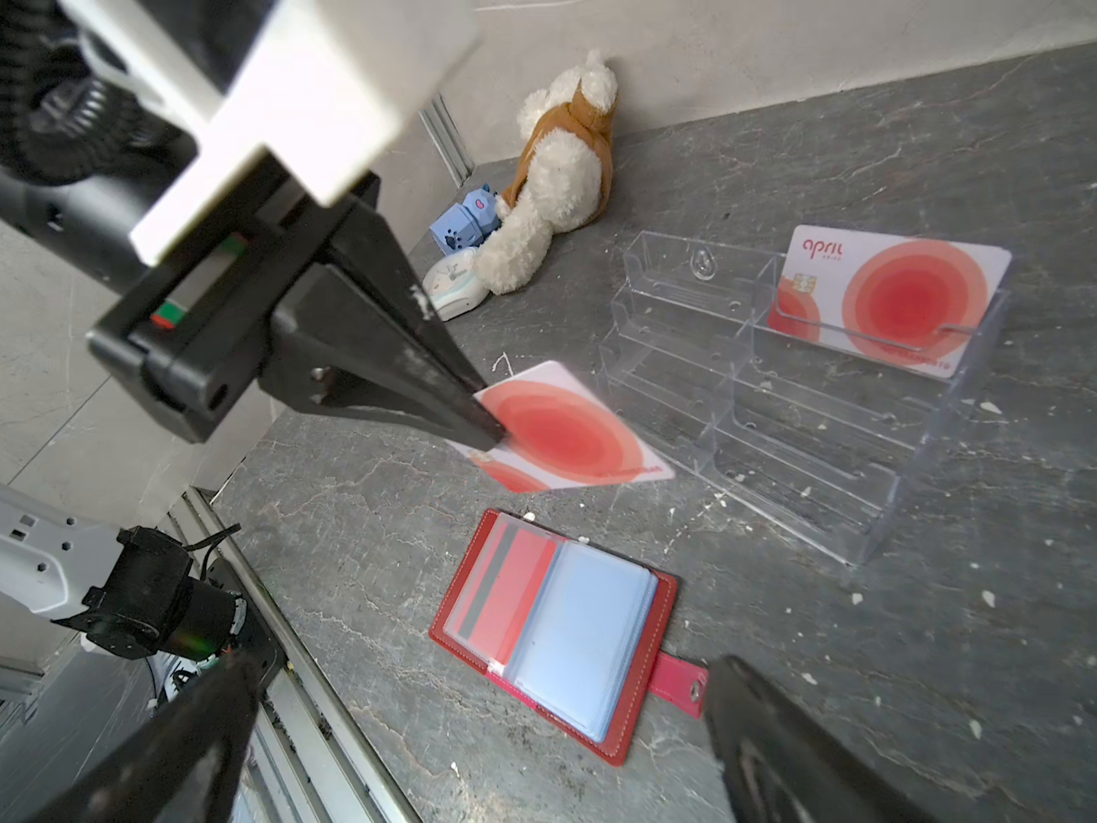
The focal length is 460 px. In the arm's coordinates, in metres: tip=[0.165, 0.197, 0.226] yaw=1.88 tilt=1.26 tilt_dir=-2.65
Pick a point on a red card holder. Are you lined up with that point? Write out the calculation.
Red card holder: pixel (614, 747)
Where the gripper would land if it went straight down: (680, 787)
Offset right in the image ≈ -0.030 m
Offset up in the image ≈ 0.018 m
Image right, in the arm's axes = (cos(yaw), sin(yaw)) = (cos(1.88), sin(1.88)) = (-0.304, 0.953)
Image up, in the arm's axes = (-sin(yaw), cos(yaw)) = (-0.953, -0.304)
Move = offset right × image right + offset up × image up = -0.030 × (-0.304, 0.953) + 0.018 × (-0.953, -0.304) = (-0.008, -0.034) m
Goal = tip + move = (0.165, 0.197) + (-0.008, -0.034) = (0.157, 0.163) m
Length of the move = √((-0.008)² + (-0.034)²) = 0.035 m
Lined up (within 0.02 m)? 0.035 ≥ 0.02, so no
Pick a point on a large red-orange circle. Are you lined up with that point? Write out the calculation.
Large red-orange circle: pixel (563, 433)
Where the gripper would land if it went straight down: (680, 787)
Offset right in the image ≈ 0.019 m, ignoring height (the point only appears left of the landing spot because of the viewpoint)
Offset up in the image ≈ 0.069 m
Image right, in the arm's axes = (cos(yaw), sin(yaw)) = (cos(1.88), sin(1.88)) = (-0.304, 0.953)
Image up, in the arm's axes = (-sin(yaw), cos(yaw)) = (-0.953, -0.304)
Move = offset right × image right + offset up × image up = 0.019 × (-0.304, 0.953) + 0.069 × (-0.953, -0.304) = (-0.072, -0.003) m
Goal = tip + move = (0.165, 0.197) + (-0.072, -0.003) = (0.093, 0.194) m
Length of the move = √((-0.072)² + (-0.003)²) = 0.072 m
Lined up (within 0.02 m)? 0.072 ≥ 0.02, so no
